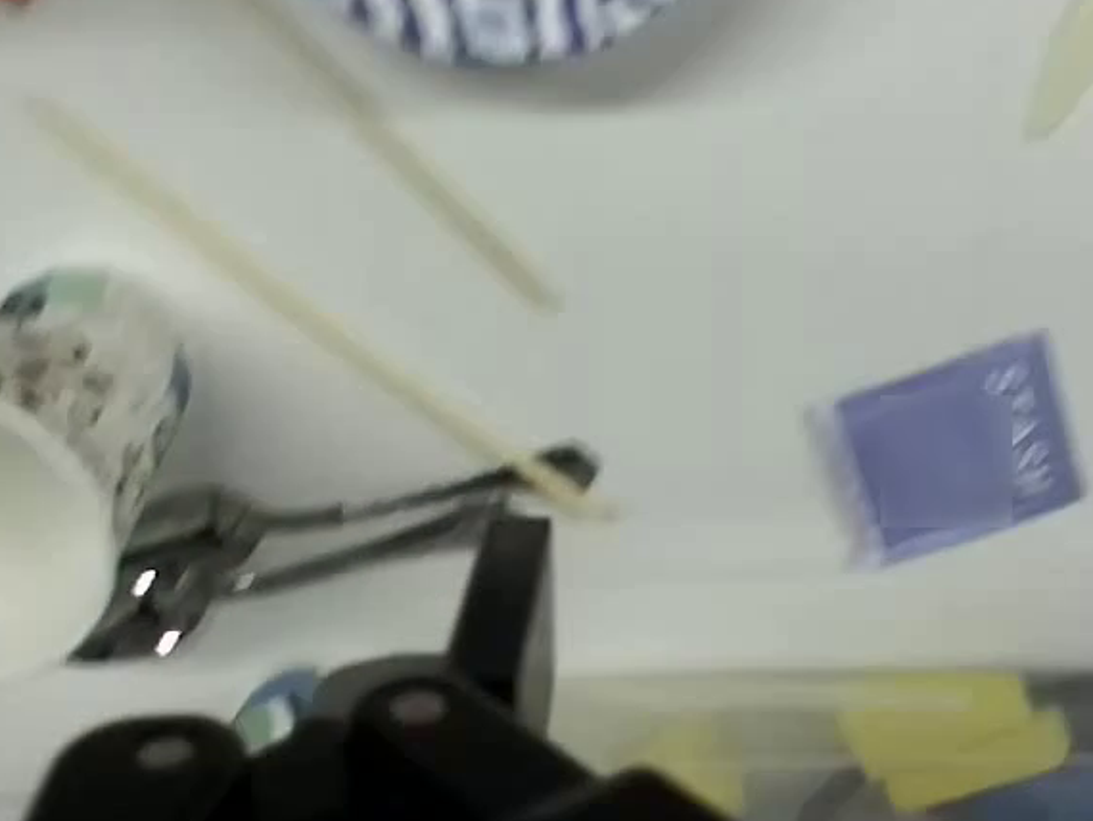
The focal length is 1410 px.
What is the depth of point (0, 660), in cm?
38.1
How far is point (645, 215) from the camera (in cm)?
43.1
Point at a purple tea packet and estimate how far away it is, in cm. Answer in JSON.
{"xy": [952, 455], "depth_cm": 46.4}
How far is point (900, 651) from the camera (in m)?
0.505
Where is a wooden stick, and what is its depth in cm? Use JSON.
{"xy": [58, 119], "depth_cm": 42.1}
